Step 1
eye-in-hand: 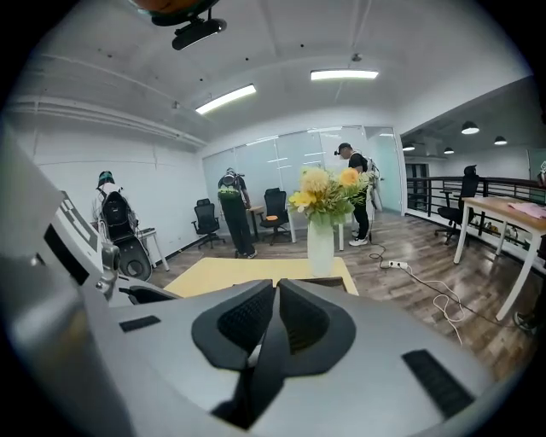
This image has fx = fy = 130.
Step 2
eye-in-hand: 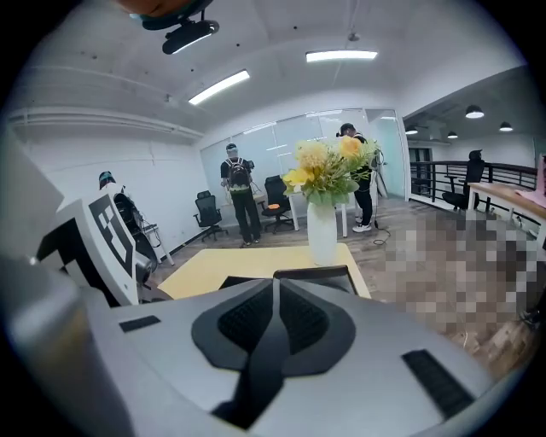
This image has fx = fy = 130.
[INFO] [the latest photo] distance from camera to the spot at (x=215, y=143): 3.0 m
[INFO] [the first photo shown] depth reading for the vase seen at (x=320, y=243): 0.3 m
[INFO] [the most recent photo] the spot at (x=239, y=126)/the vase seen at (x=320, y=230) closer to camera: The vase seen at (x=320, y=230)
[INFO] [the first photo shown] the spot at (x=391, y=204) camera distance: 2.8 m
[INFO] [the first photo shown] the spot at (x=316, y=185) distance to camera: 0.2 m
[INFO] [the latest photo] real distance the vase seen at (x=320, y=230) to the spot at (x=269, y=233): 2.2 m
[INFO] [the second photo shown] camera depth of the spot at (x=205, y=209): 2.9 m
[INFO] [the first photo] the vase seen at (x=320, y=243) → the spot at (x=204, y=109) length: 2.9 m
